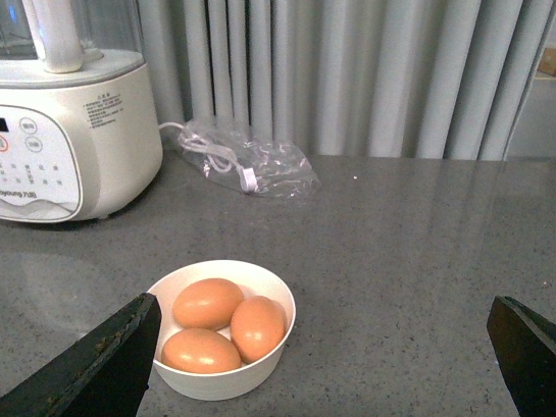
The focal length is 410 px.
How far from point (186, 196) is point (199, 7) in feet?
0.896

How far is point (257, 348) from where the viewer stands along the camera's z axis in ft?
0.950

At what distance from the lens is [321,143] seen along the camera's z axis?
0.712 m

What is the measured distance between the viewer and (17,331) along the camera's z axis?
0.346 m

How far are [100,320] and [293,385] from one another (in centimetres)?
18.1

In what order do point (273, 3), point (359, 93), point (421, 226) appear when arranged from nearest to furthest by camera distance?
point (421, 226), point (273, 3), point (359, 93)

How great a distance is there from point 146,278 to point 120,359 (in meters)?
0.345

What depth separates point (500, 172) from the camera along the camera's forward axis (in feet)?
2.101

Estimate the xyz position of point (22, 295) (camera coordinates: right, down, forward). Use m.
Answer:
(-0.244, 0.083, 0.387)

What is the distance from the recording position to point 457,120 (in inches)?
26.54

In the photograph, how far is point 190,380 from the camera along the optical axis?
0.854ft

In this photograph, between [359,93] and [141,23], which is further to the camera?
[359,93]

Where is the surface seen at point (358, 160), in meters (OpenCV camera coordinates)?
(0.136, -0.081, 0.685)

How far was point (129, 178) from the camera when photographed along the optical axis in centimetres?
48.8

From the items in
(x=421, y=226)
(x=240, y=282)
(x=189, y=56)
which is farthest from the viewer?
(x=189, y=56)

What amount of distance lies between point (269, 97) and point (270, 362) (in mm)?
473

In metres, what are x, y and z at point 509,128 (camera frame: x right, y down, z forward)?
(0.380, -0.131, 0.659)

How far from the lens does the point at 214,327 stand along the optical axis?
326mm

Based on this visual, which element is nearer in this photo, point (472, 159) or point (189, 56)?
point (189, 56)

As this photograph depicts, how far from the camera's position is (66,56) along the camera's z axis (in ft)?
1.339

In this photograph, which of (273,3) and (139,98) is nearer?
(139,98)

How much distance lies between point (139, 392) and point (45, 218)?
1.418ft

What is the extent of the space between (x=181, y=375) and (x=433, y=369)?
0.631 ft
